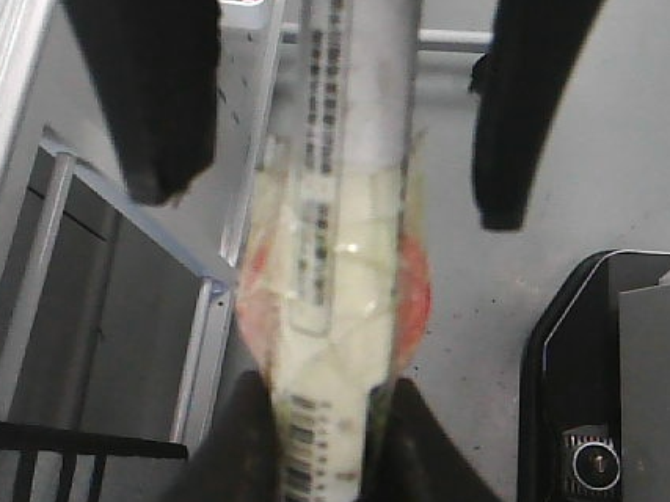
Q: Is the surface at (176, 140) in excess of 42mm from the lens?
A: Yes.
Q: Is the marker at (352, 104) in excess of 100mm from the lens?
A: No.
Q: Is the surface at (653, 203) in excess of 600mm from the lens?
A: Yes.
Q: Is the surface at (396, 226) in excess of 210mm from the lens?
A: No.
